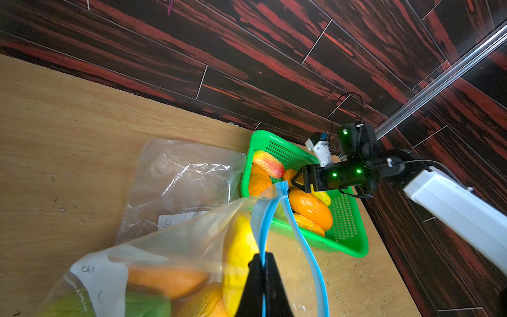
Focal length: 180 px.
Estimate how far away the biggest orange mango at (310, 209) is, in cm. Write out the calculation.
True size ≈ 5.8 cm
Opposite edges: (306, 217), (317, 198)
Size in the image = sqrt((317 - 306)^2 + (217 - 198)^2) = 22 px
Distance from the camera = focal length * true size / size in the image = 180 * 5.8 / 22 = 47.5 cm
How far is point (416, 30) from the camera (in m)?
0.481
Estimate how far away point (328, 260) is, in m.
0.493
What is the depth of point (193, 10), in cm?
35.6
